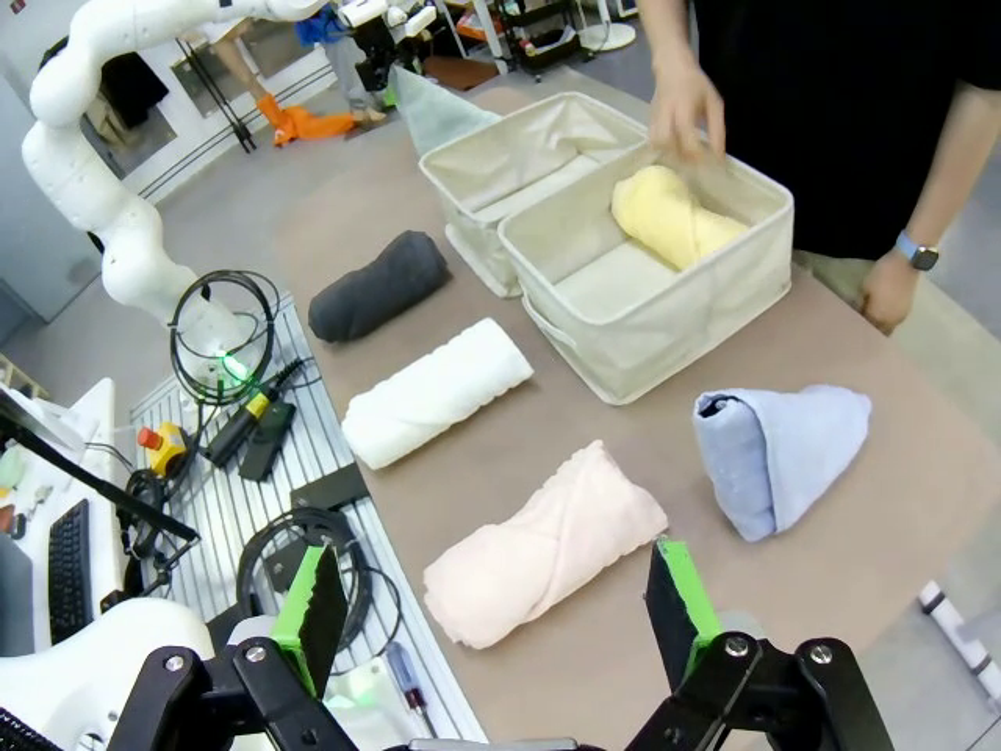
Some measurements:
Question: Which thirds line could the controller reach without crossing the centre of the frame: right or left?
Answer: left

Question: To pan the camera from the pink roll toward the controller, which way should it not turn, left or right?
Answer: right

Question: A helper must lay a rope straight from the camera to one object. Which requires the longest rope, the controller or the pink roll?
Answer: the controller

Question: If this photo were rotated 180 degrees, which would then sit nearer the bottom edge, the controller or the pink roll?
Answer: the controller

Question: If the photo is trimmed a little at a time from the bottom, which of the pink roll or the controller gets cut off first?
Answer: the pink roll

